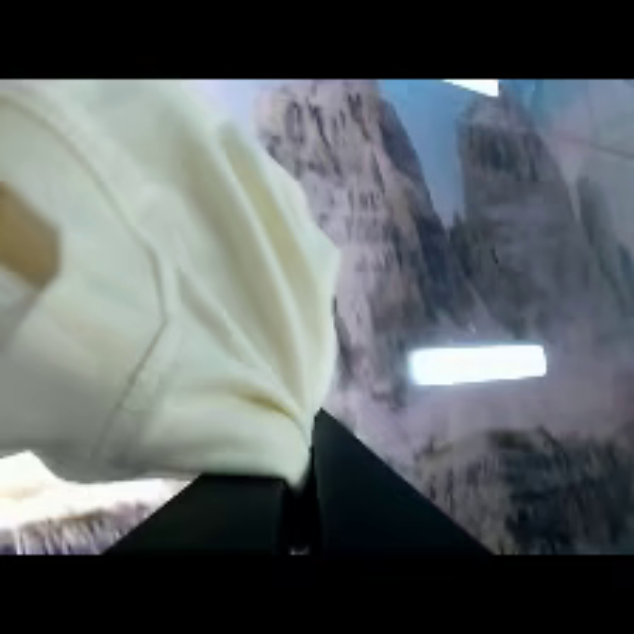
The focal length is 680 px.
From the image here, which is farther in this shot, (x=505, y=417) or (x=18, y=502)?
(x=505, y=417)

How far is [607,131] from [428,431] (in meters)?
0.411

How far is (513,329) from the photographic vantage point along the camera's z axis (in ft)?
1.721

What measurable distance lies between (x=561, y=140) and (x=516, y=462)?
31.0 cm

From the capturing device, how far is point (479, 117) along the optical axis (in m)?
0.555

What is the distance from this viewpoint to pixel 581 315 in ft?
1.914

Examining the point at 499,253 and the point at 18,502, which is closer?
the point at 18,502

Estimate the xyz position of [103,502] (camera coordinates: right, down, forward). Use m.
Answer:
(-0.087, 0.079, 0.308)

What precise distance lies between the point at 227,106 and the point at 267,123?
28 millimetres

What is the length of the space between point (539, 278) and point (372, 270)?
0.599 ft

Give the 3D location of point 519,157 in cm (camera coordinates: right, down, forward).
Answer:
(18.9, -14.5, 57.5)

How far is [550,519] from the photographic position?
0.504 m

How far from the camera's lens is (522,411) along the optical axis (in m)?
0.512

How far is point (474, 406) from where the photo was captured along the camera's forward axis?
0.481 m

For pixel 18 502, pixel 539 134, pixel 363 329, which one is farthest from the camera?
pixel 539 134

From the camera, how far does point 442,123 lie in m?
0.523

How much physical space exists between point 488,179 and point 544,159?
0.091 meters

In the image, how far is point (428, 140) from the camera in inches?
20.00

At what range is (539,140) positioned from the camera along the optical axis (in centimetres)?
59.9

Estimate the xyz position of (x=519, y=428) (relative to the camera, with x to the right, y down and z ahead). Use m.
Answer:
(0.166, 0.075, 0.505)

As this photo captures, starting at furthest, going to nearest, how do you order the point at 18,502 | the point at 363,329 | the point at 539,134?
the point at 539,134 → the point at 363,329 → the point at 18,502

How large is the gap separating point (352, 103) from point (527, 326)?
0.221m

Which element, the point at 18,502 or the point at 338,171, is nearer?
the point at 18,502
